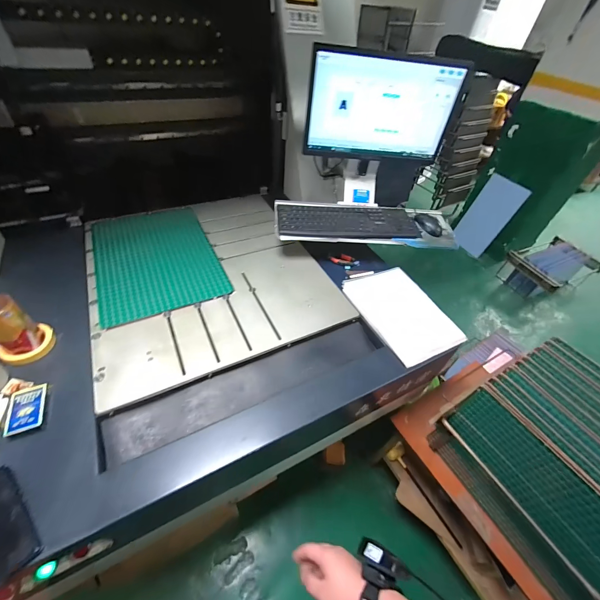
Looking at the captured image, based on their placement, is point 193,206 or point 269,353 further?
point 193,206

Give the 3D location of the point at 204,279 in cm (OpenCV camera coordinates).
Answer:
(-28.3, -6.2, 85.8)

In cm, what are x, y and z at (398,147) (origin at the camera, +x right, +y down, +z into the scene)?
(31.3, -48.5, 93.1)

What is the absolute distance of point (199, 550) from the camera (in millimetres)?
1073

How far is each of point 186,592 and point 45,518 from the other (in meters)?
0.875

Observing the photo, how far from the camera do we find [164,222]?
3.392ft

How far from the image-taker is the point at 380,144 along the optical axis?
0.919m

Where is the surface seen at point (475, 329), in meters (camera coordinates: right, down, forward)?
(1.216, 0.205, 2.004)

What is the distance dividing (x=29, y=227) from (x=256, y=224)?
30.08 inches

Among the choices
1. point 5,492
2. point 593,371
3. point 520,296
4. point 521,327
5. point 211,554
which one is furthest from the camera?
point 520,296

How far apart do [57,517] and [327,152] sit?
3.478ft

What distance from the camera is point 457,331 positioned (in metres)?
0.805

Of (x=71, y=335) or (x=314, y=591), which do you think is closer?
(x=314, y=591)

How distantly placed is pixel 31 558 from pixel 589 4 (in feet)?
10.504

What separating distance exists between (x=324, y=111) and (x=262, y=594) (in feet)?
5.304

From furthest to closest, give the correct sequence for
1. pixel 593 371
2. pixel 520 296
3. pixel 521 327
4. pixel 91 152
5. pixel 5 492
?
pixel 520 296
pixel 521 327
pixel 91 152
pixel 593 371
pixel 5 492

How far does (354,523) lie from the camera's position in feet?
3.990

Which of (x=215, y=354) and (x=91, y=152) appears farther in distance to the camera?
(x=91, y=152)

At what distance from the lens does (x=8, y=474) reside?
50.5 centimetres

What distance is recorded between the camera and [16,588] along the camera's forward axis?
0.471 m

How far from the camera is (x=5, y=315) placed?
588 mm

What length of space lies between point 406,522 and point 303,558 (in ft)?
3.291

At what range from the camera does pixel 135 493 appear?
20.03 inches
